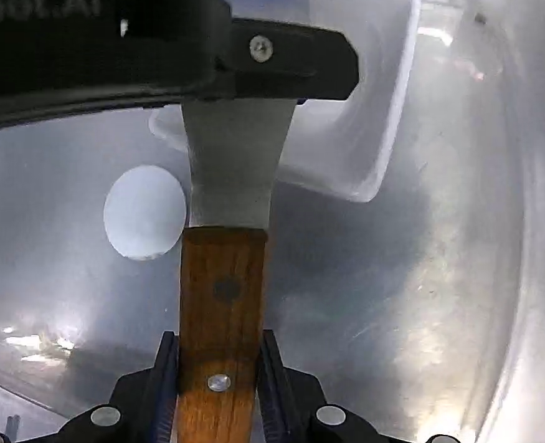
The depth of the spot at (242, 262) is 10.0 cm.
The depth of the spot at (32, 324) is 23.2 cm.
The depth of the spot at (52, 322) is 22.7 cm.
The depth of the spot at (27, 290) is 23.6 cm.
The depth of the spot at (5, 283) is 24.2 cm.
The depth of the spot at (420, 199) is 19.0 cm.
